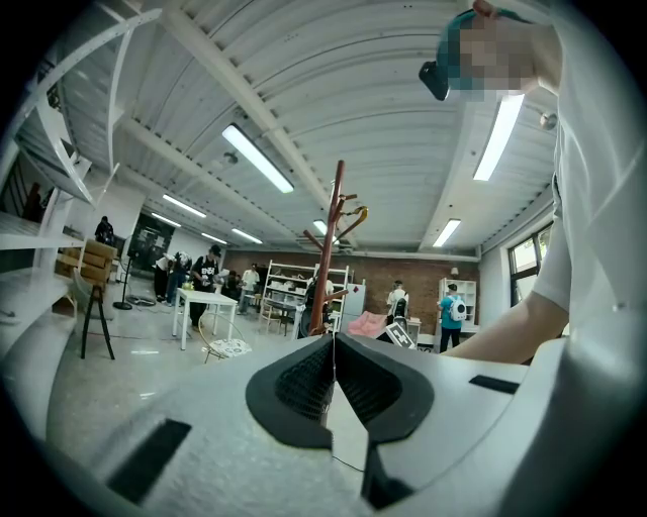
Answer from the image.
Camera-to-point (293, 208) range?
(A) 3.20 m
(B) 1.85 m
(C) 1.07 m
(A)
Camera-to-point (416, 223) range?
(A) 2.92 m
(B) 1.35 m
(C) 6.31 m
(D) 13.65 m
(A)
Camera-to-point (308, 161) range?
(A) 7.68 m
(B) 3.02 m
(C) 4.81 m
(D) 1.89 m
(D)
